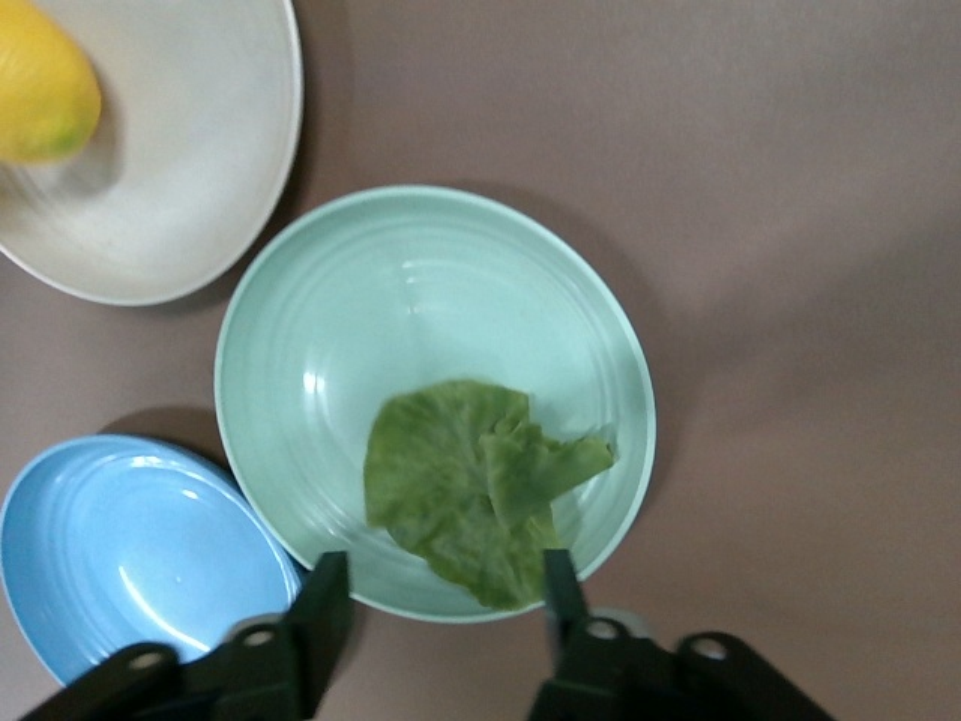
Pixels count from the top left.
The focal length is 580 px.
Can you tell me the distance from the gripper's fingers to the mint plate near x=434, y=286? Distance from the claw tips to the mint plate near x=434, y=286 is estimated at 0.123m.
